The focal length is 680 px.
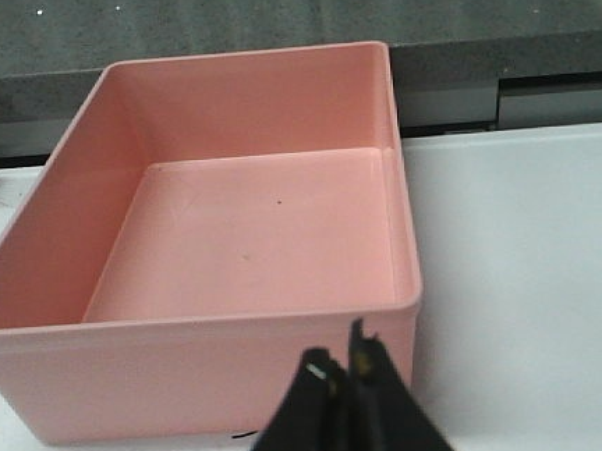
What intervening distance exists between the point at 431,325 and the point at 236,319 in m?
0.167

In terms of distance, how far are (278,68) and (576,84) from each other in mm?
271

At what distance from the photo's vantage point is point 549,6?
61.1cm

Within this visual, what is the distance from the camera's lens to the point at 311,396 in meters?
0.094

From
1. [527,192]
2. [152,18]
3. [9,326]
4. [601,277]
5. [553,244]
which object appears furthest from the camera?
[152,18]

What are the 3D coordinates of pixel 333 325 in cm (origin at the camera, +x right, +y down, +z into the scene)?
(1.6, 4.9, 33.6)

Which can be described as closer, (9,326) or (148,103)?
(9,326)

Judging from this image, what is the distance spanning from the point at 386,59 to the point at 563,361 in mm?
264

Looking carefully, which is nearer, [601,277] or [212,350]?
[212,350]

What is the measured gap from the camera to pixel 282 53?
57.3 cm

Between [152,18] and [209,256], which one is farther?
[152,18]

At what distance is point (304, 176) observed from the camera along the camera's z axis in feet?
1.969

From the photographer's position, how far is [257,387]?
1.223 ft

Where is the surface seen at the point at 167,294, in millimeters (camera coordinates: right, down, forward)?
(-96, 50, 502)

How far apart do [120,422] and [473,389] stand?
8.07 inches

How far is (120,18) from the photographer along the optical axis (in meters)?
0.698

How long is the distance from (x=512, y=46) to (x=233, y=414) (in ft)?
1.268

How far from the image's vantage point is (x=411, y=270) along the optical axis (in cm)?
34.8

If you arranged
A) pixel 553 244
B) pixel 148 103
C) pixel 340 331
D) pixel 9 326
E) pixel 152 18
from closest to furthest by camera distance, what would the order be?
1. pixel 340 331
2. pixel 9 326
3. pixel 553 244
4. pixel 148 103
5. pixel 152 18

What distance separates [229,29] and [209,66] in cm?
8.4

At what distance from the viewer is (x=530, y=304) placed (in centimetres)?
45.7

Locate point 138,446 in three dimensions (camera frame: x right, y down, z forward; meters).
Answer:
(-0.094, 0.128, 0.408)

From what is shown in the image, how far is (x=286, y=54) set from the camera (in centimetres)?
57.3
